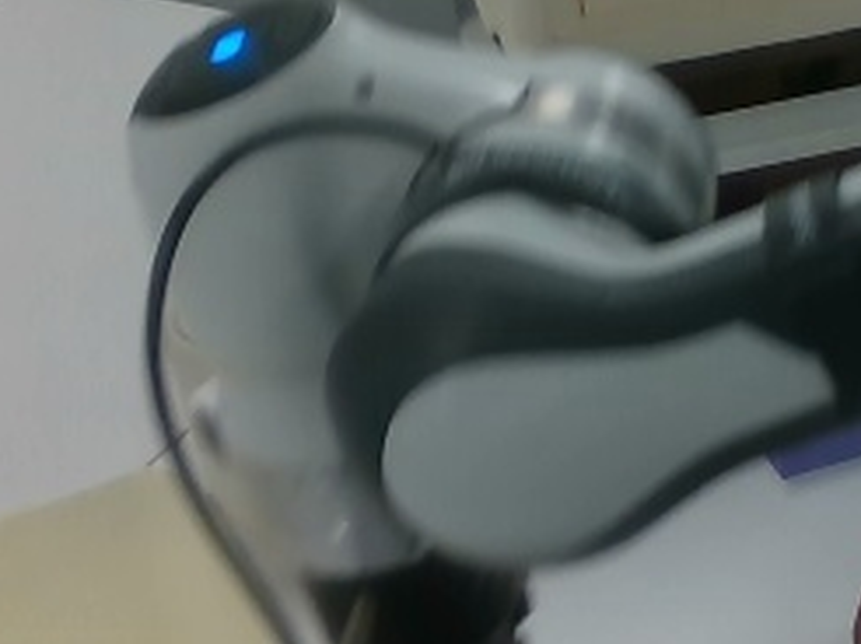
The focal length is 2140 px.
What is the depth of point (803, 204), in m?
0.558
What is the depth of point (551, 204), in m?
0.596
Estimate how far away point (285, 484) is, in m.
0.695
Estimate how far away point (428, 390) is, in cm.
56.1
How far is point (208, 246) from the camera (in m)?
0.645
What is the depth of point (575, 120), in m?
0.634
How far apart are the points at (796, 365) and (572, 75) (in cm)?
14.1
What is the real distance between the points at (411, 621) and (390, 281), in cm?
18.8
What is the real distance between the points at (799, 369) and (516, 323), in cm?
7.5
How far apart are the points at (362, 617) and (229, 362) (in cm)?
11.3
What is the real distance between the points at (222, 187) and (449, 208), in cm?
7.6
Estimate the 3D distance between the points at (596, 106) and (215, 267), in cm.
12.6
